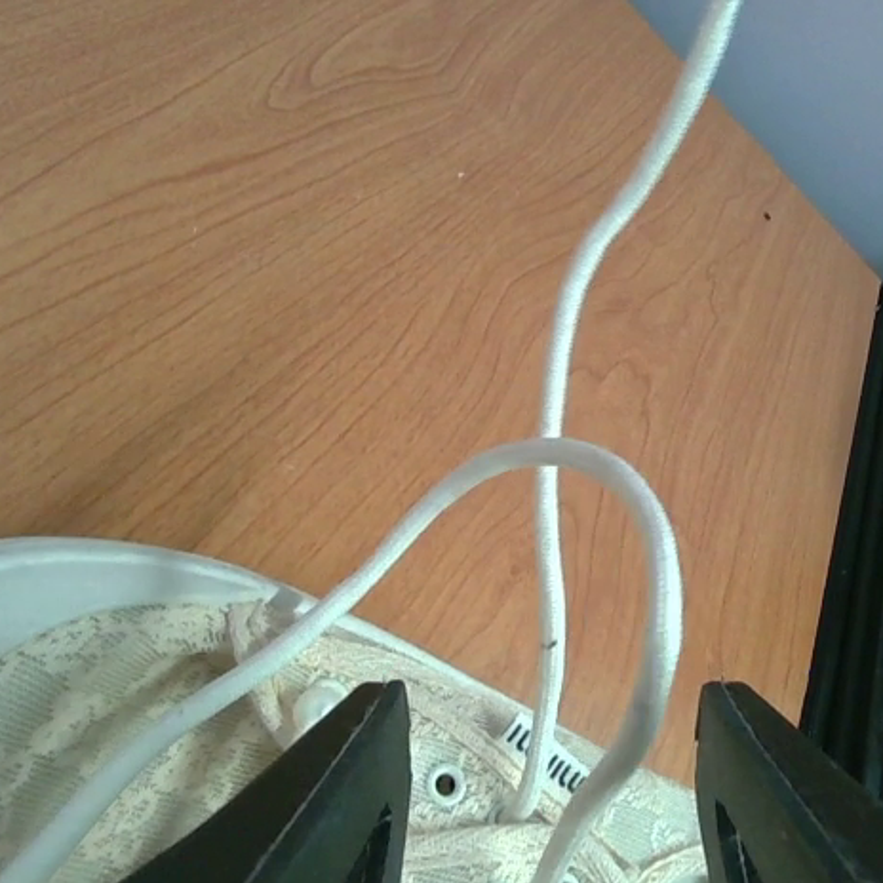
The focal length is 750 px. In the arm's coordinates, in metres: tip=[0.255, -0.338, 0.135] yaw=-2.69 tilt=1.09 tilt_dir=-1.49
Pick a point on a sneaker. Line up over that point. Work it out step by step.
Sneaker: pixel (82, 636)
Where the gripper would land: (269, 812)
Error right in the image ≈ -0.053 m
Error up in the image ≈ 0.021 m
Image right, in the arm's axes = (cos(yaw), sin(yaw)) = (cos(-2.69), sin(-2.69)) = (-0.900, -0.436)
Image up, in the arm's axes = (-sin(yaw), cos(yaw)) = (0.436, -0.900)
Move = error right × image right + error up × image up = -0.053 × (-0.900, -0.436) + 0.021 × (0.436, -0.900) = (0.057, 0.004) m
New position = tip + move = (0.255, -0.338) + (0.057, 0.004) = (0.312, -0.334) m
Length of the move = √(0.057² + 0.004²) = 0.057 m
Lined up already (within 0.02 m)? 0.057 ≥ 0.02, so no
